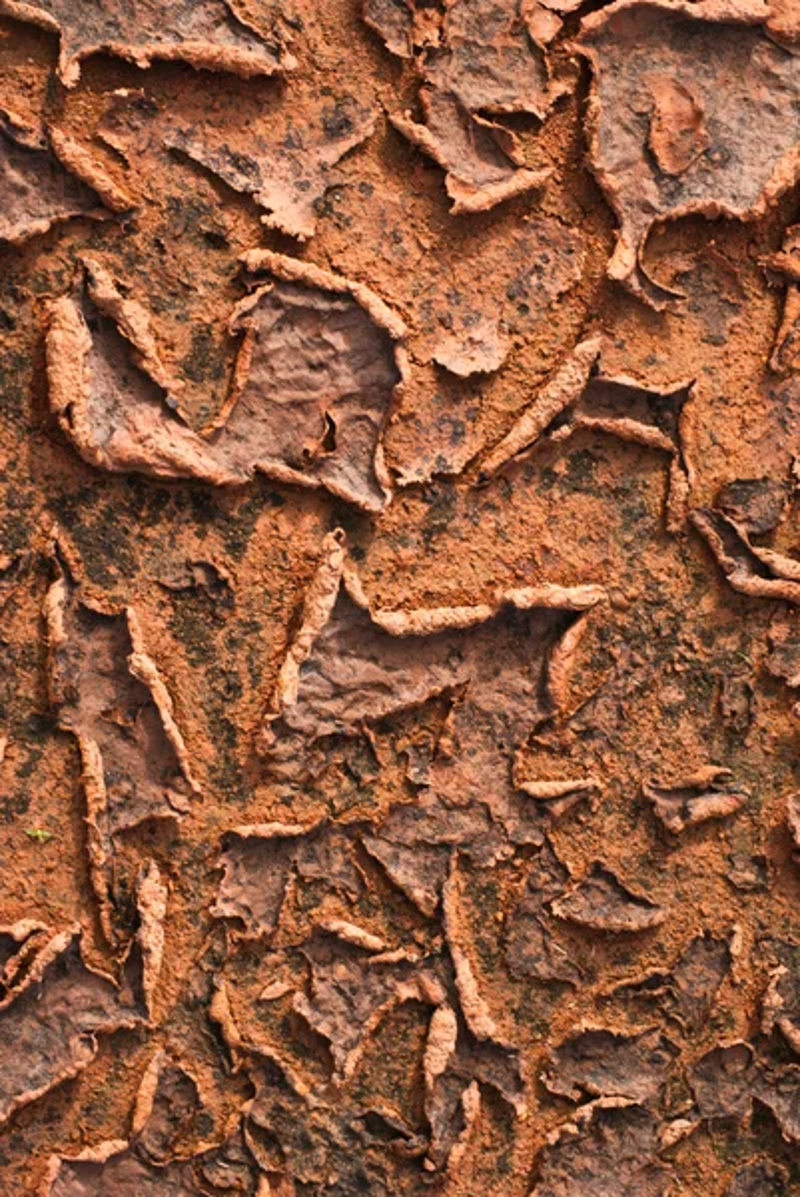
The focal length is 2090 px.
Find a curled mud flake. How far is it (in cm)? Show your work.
Position in the image: (112, 723)
Opposite edges: (56, 551), (112, 938)
Apparent span = sqrt((112 - 56)**2 + (938 - 551)**2) = 391 px
True span ~ 8.5 cm
Distance from the camera = focal length * true span / apparent span = 2090 * 8.5 / 391 = 45.4 cm
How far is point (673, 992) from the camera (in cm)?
47.5
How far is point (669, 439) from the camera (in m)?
0.469
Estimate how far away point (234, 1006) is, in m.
0.464
